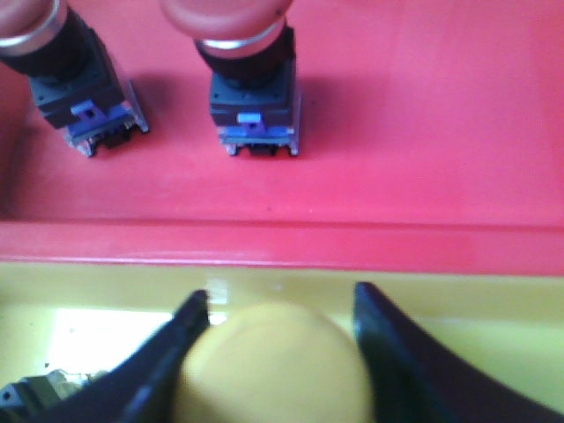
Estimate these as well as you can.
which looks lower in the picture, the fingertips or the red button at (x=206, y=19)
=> the fingertips
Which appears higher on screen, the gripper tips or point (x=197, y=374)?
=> the gripper tips
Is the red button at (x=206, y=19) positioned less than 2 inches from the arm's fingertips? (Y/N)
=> N
